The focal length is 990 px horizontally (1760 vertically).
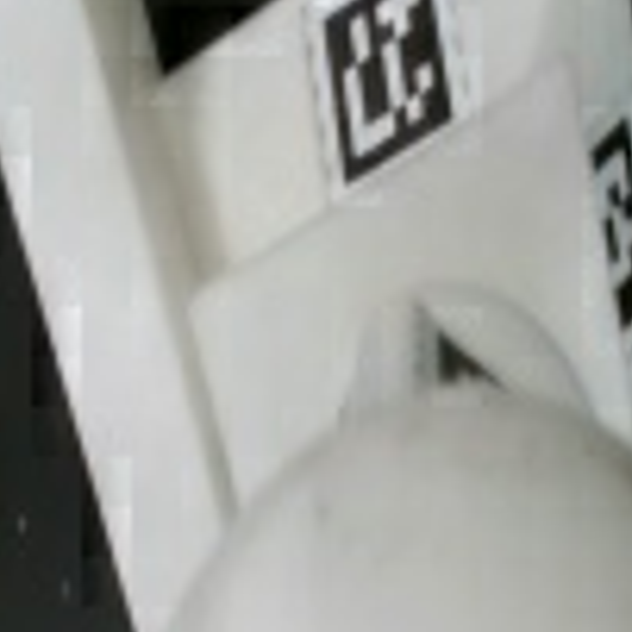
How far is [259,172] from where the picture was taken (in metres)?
0.187

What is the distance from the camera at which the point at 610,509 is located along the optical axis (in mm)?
65

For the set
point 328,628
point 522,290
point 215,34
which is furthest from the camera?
point 215,34

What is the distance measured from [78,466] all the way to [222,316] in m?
0.087

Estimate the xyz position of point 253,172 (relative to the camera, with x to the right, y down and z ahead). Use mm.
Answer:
(-12, -15, 187)

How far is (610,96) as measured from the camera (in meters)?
0.178

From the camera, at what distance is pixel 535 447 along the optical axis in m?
0.067

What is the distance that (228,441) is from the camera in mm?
143

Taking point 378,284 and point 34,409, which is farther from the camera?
point 34,409

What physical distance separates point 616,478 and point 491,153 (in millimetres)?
68

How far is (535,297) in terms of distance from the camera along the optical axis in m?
0.134

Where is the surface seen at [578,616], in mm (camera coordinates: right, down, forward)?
(16, 10, 60)

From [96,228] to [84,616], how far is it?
0.225ft

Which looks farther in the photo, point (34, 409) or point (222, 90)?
point (34, 409)

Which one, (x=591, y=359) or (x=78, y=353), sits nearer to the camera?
(x=591, y=359)

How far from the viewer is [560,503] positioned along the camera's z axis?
64mm

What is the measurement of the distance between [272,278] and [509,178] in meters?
0.034

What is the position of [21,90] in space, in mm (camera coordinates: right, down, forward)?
(-49, -21, 172)

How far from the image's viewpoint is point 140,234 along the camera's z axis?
174mm

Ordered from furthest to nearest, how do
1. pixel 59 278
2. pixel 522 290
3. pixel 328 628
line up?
pixel 59 278 > pixel 522 290 > pixel 328 628

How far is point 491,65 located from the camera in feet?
0.565

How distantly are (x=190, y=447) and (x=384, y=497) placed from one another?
4.62 inches

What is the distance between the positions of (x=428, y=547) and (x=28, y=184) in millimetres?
127
